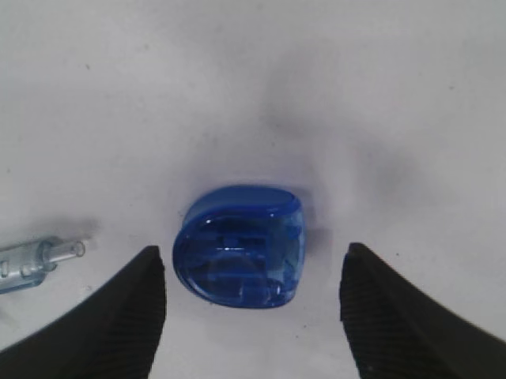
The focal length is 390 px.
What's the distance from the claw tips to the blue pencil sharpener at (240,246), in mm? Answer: 6 mm.
